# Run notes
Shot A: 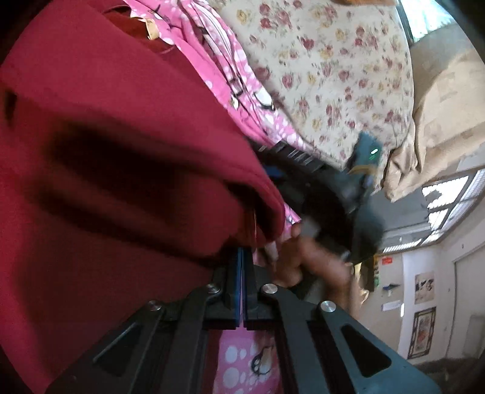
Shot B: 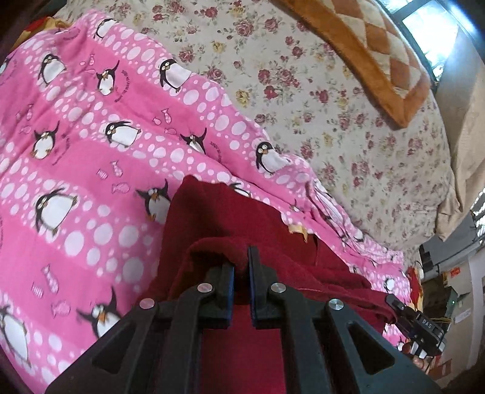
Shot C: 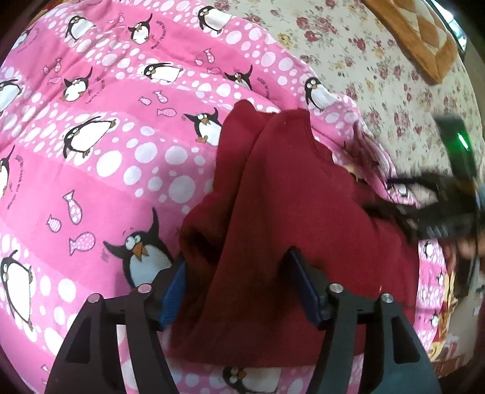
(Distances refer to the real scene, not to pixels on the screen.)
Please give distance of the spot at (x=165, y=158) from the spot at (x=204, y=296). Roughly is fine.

I'd say 10 cm.

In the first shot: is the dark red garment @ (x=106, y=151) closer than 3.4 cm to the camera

No.

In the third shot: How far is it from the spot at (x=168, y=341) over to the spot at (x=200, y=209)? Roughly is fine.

They're about 9 cm apart.

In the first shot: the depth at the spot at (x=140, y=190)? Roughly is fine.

Roughly 8 cm.

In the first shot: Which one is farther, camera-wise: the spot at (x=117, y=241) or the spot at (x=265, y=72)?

It would be the spot at (x=265, y=72).

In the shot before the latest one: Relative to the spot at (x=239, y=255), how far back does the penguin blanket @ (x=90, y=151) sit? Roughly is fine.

My estimate is 6 cm.

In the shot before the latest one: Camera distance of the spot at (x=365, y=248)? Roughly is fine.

Maybe 40 cm.

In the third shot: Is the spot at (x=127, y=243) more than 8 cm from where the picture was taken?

Yes.

